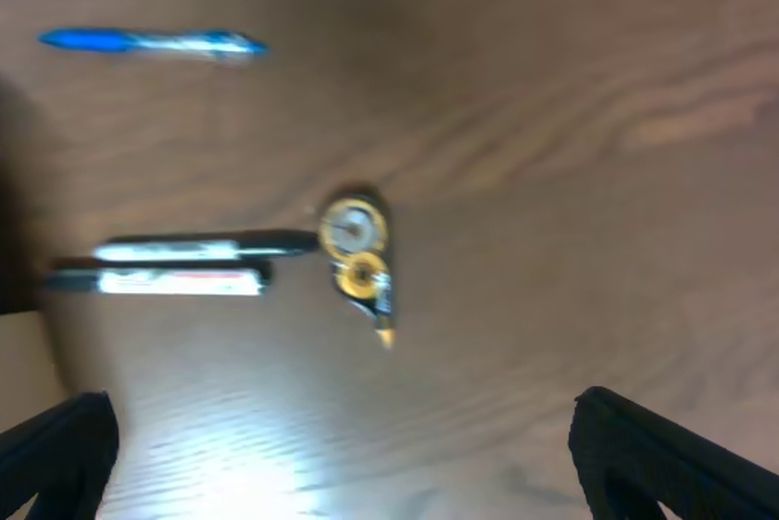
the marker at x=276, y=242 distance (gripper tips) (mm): 217
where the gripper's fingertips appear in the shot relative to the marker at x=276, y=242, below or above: below
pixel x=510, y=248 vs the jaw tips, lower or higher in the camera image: higher
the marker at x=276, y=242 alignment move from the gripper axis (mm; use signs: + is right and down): [-39, +53]
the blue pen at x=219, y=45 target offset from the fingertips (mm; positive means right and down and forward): [-77, -59, +263]
